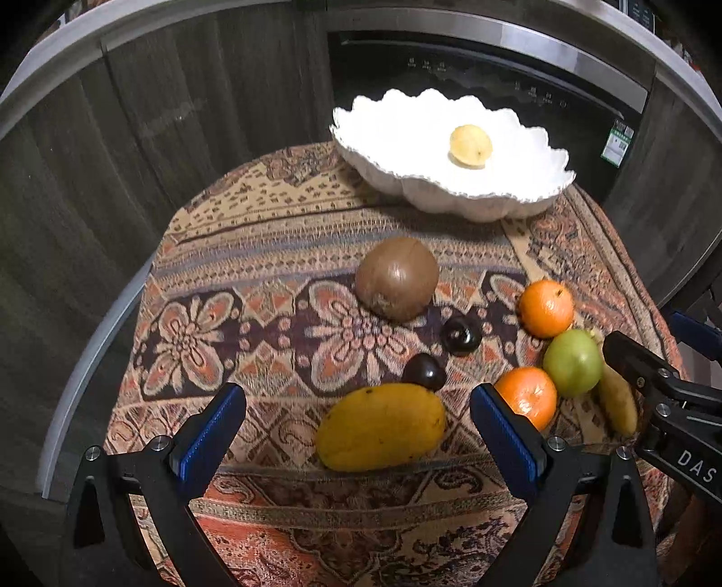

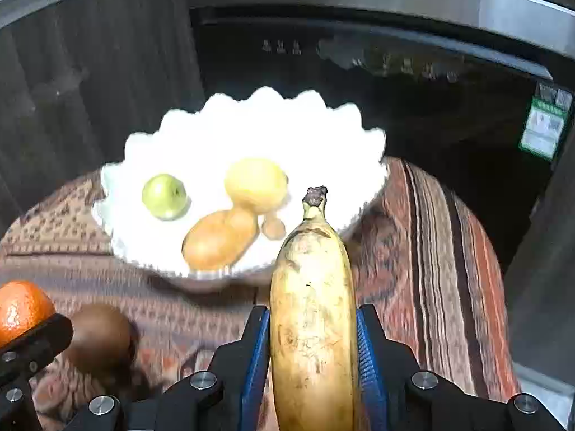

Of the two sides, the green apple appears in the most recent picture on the left.
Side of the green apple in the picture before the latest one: right.
